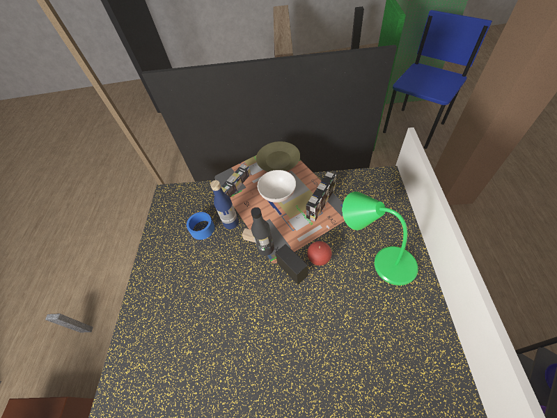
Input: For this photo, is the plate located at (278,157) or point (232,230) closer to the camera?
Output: Point (232,230).
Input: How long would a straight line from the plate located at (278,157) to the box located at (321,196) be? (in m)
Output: ~0.352 metres.
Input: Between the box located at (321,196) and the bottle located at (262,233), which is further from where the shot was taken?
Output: The box.
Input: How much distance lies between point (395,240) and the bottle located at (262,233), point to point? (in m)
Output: ~0.471 metres.
